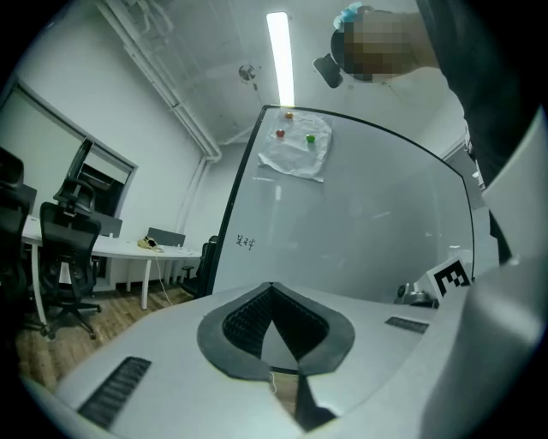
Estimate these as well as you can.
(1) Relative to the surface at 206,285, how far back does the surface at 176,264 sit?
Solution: 1.7 m
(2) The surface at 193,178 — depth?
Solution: 2.3 m
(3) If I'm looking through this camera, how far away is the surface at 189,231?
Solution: 2.3 m
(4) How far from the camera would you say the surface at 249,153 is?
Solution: 0.4 m
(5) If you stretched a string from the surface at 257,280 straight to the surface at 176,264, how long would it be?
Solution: 2.6 m
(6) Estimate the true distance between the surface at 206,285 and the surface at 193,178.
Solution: 2.7 m
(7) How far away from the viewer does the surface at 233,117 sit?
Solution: 2.2 m
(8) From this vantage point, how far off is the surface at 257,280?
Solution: 0.3 m
